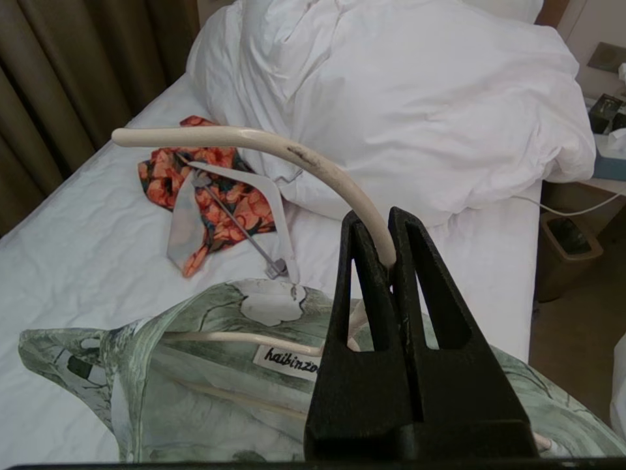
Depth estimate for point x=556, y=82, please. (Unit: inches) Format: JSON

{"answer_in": 38.9}

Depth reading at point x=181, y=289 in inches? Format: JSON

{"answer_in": 37.0}

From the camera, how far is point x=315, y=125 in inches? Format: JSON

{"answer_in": 37.9}

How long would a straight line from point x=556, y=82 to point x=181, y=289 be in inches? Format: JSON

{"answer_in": 40.2}

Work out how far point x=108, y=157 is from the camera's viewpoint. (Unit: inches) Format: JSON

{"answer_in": 46.4}

